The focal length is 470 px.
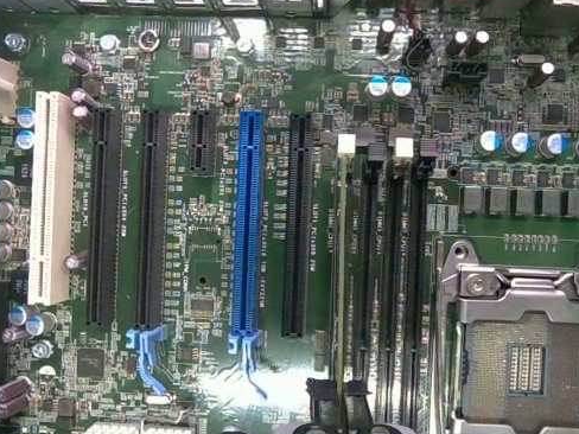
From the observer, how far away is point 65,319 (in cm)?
20.5

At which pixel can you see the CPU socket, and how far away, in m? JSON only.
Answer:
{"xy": [525, 370], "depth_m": 0.185}

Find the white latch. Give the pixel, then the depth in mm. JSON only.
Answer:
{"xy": [345, 144], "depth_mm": 176}

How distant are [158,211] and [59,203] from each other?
0.039 meters

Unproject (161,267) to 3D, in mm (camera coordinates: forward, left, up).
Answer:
(200, 54, -21)

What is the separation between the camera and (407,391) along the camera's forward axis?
0.189 m

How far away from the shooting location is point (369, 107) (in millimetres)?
194

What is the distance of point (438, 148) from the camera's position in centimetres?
19.1

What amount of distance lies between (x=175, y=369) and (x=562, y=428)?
161 millimetres

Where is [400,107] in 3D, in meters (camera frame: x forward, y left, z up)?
(0.192, -0.046, 0.046)

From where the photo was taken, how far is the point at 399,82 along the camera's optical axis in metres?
0.183

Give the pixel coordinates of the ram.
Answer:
(339, 286)

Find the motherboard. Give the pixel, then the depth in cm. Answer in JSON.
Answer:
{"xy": [210, 286], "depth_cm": 19.9}

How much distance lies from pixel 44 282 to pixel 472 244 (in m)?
0.174

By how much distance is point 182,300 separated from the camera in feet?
0.656

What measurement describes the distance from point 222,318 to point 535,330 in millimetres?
129

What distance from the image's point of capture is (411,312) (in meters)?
0.190

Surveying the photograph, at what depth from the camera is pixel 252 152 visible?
191mm
